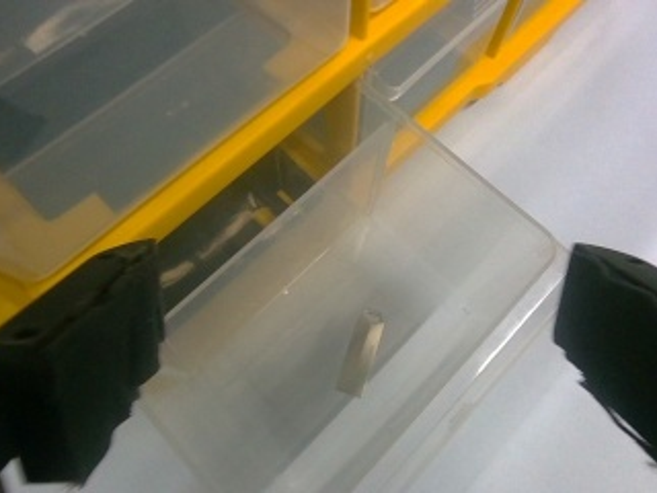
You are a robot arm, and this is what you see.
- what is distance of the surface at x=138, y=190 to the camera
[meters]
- 0.116 meters
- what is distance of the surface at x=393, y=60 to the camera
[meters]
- 0.154 meters
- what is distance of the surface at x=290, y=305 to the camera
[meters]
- 0.229 meters
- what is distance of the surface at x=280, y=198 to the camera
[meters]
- 0.235 meters
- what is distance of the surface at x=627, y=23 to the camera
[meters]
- 0.301 meters
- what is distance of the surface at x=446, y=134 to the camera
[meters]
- 0.269 meters
